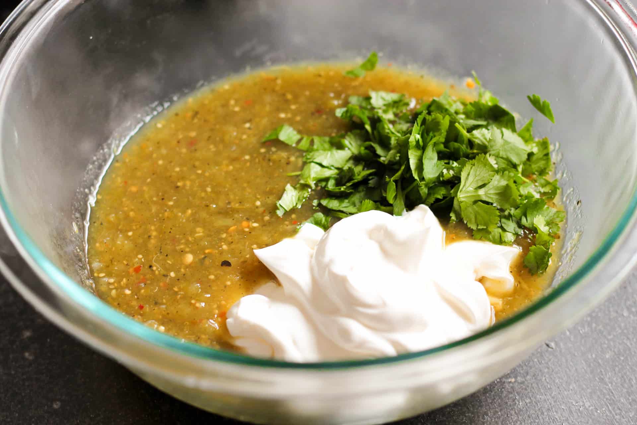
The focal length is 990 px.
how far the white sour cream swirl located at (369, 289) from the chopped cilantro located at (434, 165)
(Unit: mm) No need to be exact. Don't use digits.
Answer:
Sixty-four millimetres.
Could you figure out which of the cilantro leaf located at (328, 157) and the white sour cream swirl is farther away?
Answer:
The cilantro leaf.
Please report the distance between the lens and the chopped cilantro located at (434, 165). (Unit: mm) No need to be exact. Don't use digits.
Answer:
Three hundred forty-four millimetres.
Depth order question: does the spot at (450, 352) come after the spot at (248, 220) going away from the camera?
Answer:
No.
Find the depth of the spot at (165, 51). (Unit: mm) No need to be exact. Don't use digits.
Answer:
Four hundred one millimetres.
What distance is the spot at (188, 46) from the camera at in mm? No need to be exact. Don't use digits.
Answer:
Four hundred six millimetres.
